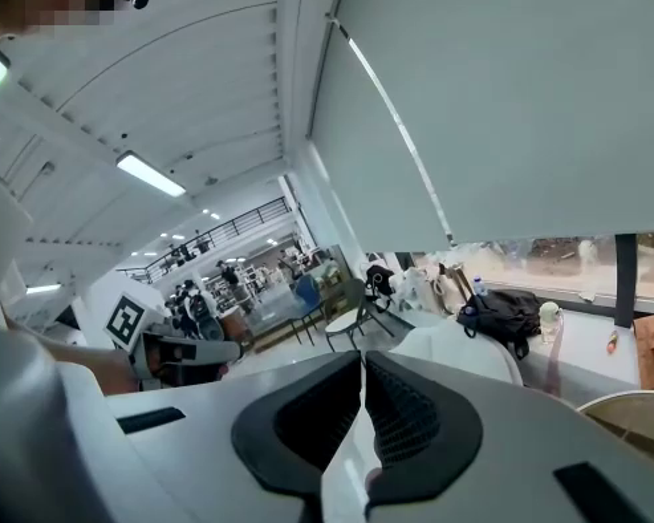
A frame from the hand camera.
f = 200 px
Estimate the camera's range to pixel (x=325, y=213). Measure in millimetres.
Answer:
Around 2784 millimetres
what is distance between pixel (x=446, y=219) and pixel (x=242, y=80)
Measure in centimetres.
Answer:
Around 228.5 centimetres
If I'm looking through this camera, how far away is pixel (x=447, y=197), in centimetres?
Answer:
Around 88.6 centimetres
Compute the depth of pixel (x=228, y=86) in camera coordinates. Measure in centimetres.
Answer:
Around 154.9 centimetres
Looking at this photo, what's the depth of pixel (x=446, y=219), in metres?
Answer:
Around 0.972 metres
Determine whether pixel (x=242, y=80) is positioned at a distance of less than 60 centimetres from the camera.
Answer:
No
